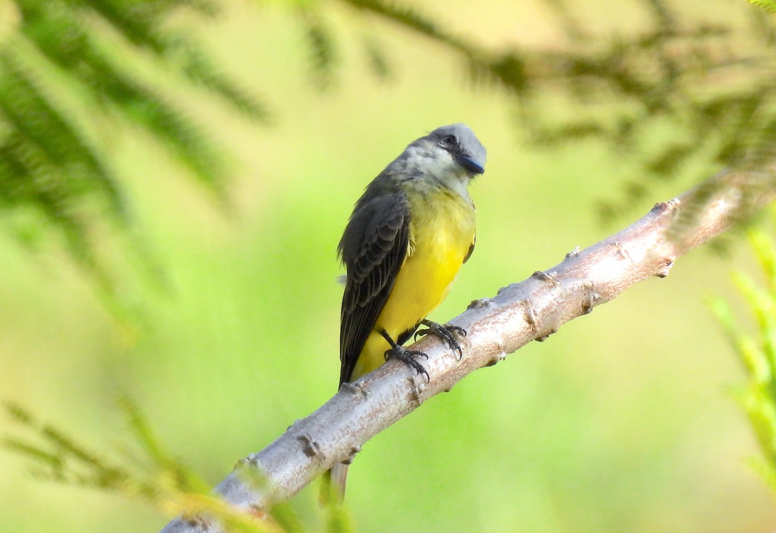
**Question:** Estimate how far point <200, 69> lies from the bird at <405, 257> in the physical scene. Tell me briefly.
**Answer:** It's about 21.3 cm.

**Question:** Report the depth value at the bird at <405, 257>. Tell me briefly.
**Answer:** I'd say 56.0 cm.

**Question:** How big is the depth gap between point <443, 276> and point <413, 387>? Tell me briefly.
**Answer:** Approximately 13.7 cm.

